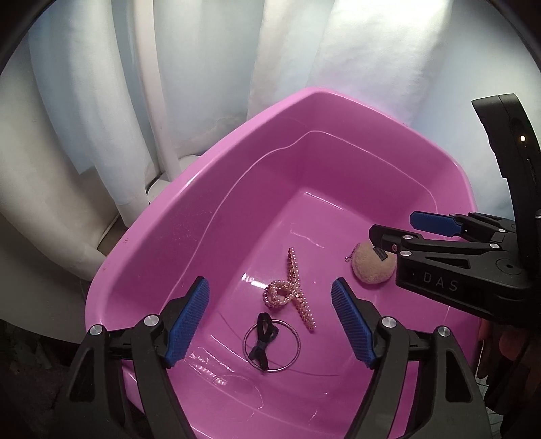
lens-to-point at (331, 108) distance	23.9 cm
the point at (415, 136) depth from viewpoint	20.4 cm
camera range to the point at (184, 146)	33.0 cm
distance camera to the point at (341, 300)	9.7 cm
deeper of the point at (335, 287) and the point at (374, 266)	the point at (374, 266)
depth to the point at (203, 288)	10.3 cm
